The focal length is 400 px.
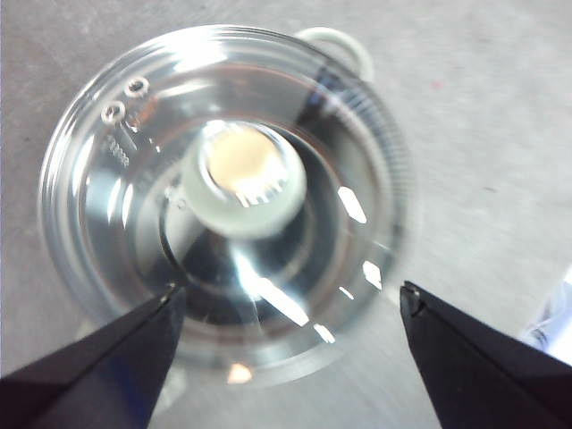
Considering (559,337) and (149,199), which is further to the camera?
(559,337)

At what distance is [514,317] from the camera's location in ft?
1.37

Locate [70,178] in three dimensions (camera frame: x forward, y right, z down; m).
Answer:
(0.264, -0.144, -0.024)

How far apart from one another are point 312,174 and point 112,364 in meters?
0.31

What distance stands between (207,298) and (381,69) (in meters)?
0.32

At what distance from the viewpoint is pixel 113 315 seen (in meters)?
0.25

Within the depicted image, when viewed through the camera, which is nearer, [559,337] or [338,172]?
[338,172]

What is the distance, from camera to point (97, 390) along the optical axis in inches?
3.28

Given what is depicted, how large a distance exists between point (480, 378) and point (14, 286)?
0.40 m

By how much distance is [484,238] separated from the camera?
43.3cm

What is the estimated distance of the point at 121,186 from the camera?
0.31 meters

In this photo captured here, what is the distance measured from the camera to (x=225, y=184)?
0.707 ft

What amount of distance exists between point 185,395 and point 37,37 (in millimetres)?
389

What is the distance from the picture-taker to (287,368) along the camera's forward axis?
0.26 meters

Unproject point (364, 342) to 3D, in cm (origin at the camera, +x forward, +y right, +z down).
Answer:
(39.6, 7.0, 12.4)

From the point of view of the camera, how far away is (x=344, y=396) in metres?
0.38

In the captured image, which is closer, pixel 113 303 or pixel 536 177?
pixel 113 303

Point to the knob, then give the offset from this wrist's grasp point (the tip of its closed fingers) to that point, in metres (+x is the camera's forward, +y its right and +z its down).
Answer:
(243,177), offset (0.084, -0.026, -0.047)
